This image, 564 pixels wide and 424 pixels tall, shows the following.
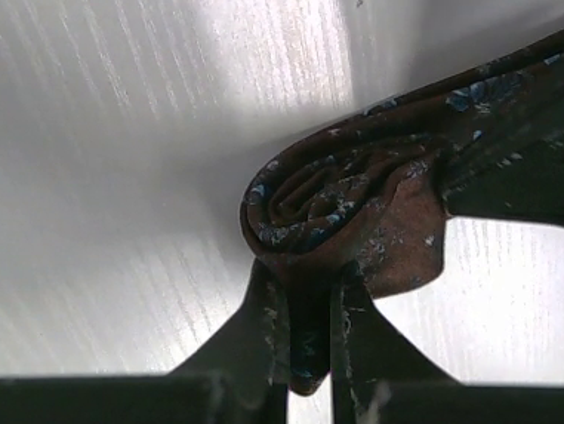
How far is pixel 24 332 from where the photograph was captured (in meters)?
0.14

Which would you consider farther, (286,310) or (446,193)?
(446,193)

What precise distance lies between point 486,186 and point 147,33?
8.8cm

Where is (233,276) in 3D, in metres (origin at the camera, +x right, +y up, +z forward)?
(-0.014, -0.018, 0.156)

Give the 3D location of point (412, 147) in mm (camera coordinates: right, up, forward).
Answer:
(34, 17, 149)

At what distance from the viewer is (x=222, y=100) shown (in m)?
0.13

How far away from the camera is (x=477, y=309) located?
0.21m

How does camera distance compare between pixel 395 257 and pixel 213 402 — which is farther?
pixel 395 257

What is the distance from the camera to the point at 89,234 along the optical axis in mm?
135

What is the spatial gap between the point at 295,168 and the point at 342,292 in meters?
0.04

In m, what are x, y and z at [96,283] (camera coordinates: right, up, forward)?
(-0.045, -0.018, 0.141)

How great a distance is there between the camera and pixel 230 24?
0.13 meters

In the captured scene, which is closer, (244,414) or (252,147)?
(244,414)

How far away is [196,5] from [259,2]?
0.58 inches

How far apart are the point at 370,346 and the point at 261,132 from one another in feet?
0.23

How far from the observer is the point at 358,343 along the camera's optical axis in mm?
87

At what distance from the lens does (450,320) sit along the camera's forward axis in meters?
0.21

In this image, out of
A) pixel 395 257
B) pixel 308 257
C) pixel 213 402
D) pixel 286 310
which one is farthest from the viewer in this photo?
pixel 395 257

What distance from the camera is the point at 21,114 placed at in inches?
4.68

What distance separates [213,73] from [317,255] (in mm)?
48

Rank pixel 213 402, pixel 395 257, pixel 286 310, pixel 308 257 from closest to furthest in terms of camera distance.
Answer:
pixel 213 402 < pixel 286 310 < pixel 308 257 < pixel 395 257

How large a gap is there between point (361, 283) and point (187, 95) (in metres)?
0.06

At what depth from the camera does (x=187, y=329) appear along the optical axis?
158 mm
